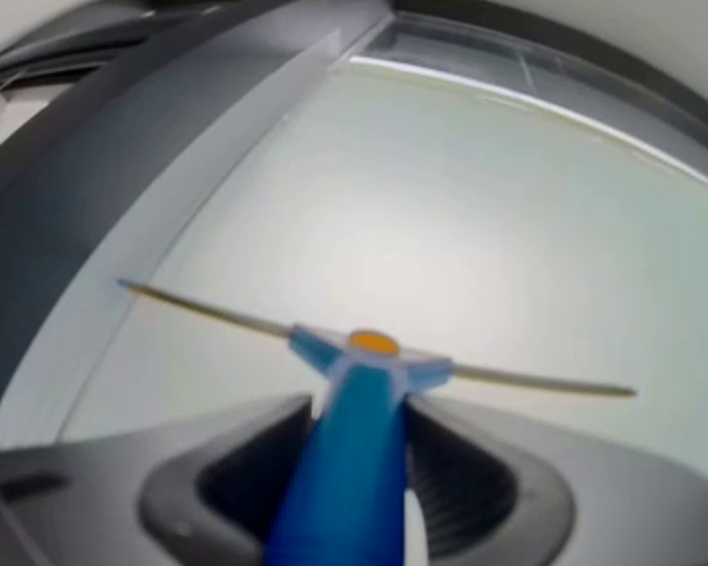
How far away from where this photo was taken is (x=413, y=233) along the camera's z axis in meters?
0.232

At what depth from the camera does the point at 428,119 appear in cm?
32.2

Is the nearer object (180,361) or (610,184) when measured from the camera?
(180,361)

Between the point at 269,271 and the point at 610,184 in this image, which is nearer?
the point at 269,271

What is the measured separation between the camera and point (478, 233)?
23.5cm

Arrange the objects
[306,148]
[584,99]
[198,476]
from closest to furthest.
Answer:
[198,476], [306,148], [584,99]

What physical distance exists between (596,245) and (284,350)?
289mm

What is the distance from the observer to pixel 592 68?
58.2 cm

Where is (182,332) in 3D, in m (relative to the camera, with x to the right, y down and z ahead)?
(-0.115, 0.035, 0.184)

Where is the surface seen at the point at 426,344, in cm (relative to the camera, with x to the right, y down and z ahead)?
(4.7, 4.0, 18.8)

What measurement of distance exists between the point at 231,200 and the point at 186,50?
4.96 inches

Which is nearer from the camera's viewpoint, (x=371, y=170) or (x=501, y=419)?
(x=501, y=419)

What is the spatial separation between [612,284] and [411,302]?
0.189 meters

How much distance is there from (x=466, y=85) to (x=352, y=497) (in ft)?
1.618

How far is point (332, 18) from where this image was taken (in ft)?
1.073

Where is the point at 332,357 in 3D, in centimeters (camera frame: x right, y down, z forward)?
(-0.9, 3.3, 12.8)

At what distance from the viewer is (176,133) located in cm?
18.0

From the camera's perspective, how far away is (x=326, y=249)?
22.2 cm

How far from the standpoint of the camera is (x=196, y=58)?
164mm

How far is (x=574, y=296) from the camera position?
0.207 m

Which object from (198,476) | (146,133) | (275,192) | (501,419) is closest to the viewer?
(198,476)

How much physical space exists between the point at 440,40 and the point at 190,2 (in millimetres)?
920

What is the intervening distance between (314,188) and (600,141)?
1.424 feet
